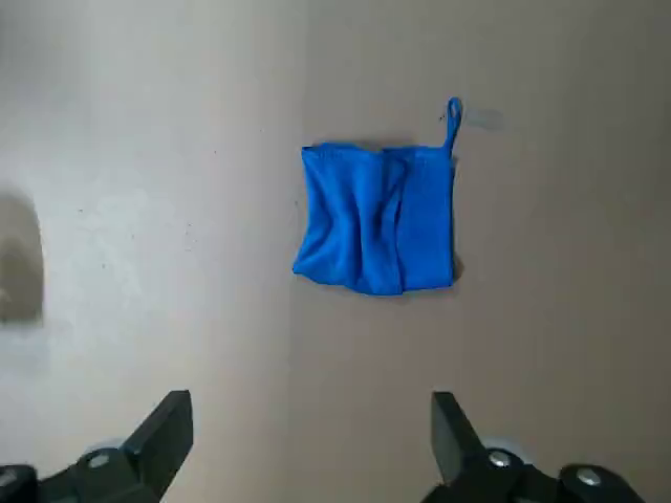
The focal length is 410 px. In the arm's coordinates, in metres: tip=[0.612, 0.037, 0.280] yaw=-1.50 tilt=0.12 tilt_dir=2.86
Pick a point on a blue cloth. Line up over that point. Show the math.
Blue cloth: pixel (379, 235)
Going straight down, the gripper lands at: (339, 249)
Gap right in the picture ≈ 0.039 m
Gap up in the picture ≈ 0.013 m
Picture right, in the arm's axes = (cos(yaw), sin(yaw)) = (cos(-1.50), sin(-1.50)) = (0.071, -0.997)
Picture up, in the arm's axes = (-sin(yaw), cos(yaw)) = (0.997, 0.071)
Move = gap right · picture right + gap up · picture up = 0.039 · (0.071, -0.997) + 0.013 · (0.997, 0.071) = (0.016, -0.038) m
Target = tip + move = (0.612, 0.037) + (0.016, -0.038) = (0.628, -0.001) m
Distance to move = √(0.016² + (-0.038)²) = 0.041 m
Lined up before moving (within 0.02 m)? 0.041 ≥ 0.02, so no
